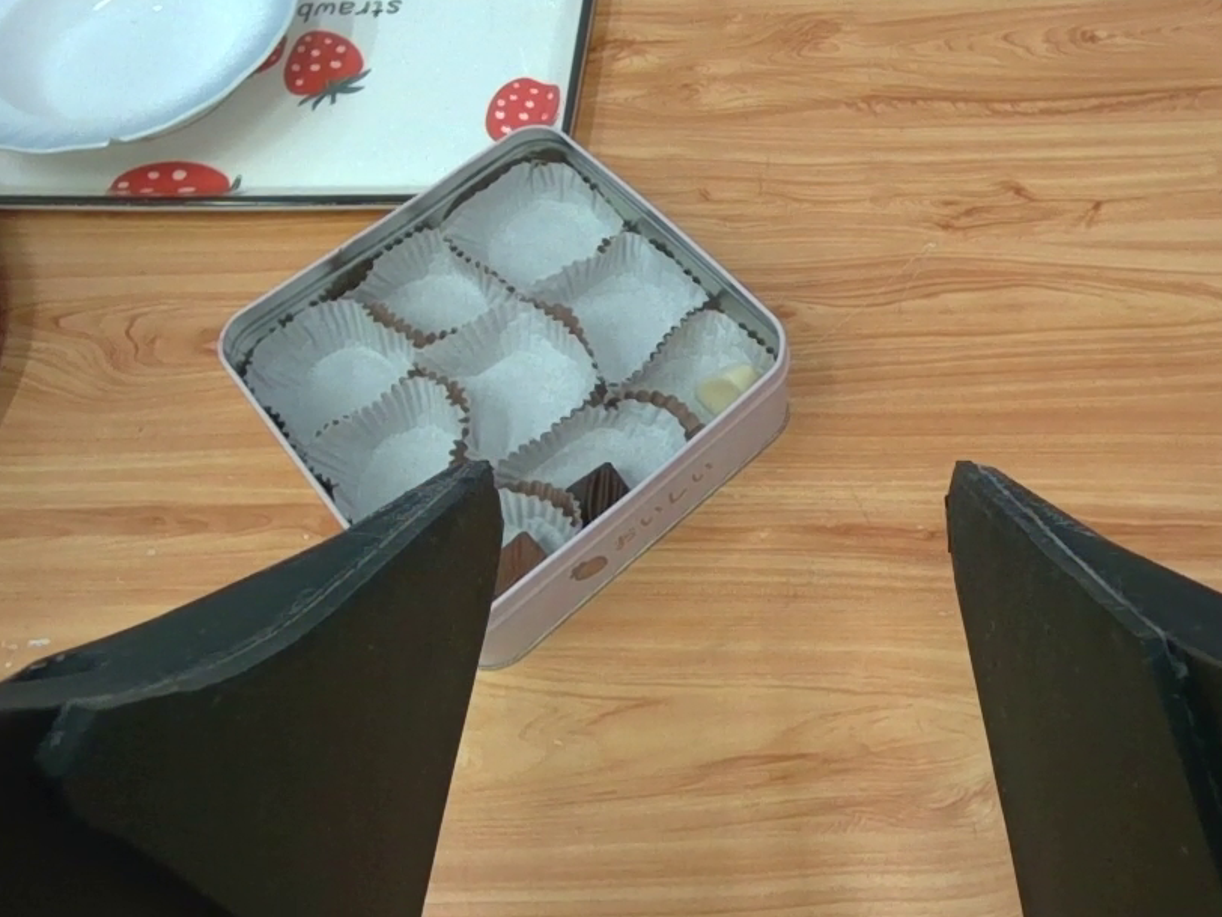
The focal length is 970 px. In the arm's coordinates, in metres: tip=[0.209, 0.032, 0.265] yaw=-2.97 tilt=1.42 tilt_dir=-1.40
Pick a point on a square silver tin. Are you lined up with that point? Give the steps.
Square silver tin: pixel (670, 508)
Spot straight below the gripper: (756, 765)
Gap right in the picture ≈ -0.033 m
Gap up in the picture ≈ 0.096 m
Picture right, in the arm's axes = (cos(yaw), sin(yaw)) = (cos(-2.97), sin(-2.97)) = (-0.985, -0.171)
Picture up, in the arm's axes = (-sin(yaw), cos(yaw)) = (0.171, -0.985)
Move = gap right · picture right + gap up · picture up = -0.033 · (-0.985, -0.171) + 0.096 · (0.171, -0.985) = (0.049, -0.089) m
Goal = tip + move = (0.209, 0.032) + (0.049, -0.089) = (0.258, -0.057) m
Length of the move = √(0.049² + (-0.089)²) = 0.102 m
Lined up (within 0.02 m)? 0.102 ≥ 0.02, so no
